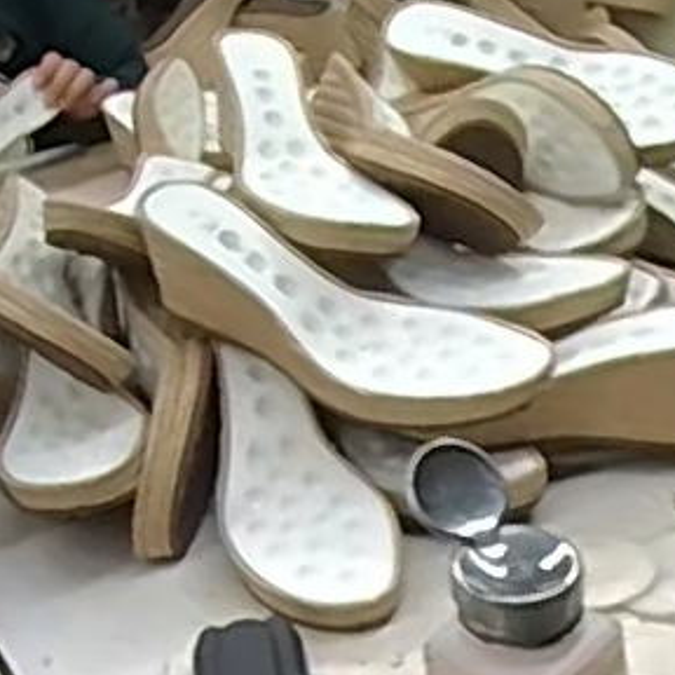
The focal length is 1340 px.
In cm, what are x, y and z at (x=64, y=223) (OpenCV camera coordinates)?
(-15.5, -6.4, 74.9)

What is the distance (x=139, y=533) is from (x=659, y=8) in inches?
38.12

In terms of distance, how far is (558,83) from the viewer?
0.85m

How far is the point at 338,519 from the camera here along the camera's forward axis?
0.69 metres

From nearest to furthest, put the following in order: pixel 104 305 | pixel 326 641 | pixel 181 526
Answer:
1. pixel 326 641
2. pixel 181 526
3. pixel 104 305

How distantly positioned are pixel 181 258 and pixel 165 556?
15.7 centimetres

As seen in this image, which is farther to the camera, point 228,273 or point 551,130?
point 551,130

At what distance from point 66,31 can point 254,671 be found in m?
1.21

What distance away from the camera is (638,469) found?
0.73m

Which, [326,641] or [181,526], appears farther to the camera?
[181,526]

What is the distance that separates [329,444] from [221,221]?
132 mm

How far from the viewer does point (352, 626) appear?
2.073 feet

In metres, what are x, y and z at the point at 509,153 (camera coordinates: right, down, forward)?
(0.108, -0.116, 0.852)

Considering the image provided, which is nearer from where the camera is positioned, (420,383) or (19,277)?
(420,383)

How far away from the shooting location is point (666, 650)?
1.995ft

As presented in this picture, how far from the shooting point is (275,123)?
0.81 metres

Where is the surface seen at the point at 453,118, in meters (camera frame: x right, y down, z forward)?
(0.073, -0.138, 0.844)

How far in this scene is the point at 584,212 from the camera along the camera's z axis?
0.85 m

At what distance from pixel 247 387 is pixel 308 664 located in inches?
6.96

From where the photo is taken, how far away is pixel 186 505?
2.310 feet

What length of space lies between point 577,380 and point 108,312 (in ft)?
0.94

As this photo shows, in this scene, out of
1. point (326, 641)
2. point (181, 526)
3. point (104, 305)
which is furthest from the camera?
point (104, 305)

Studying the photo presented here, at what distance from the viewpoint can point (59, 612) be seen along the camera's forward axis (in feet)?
2.22
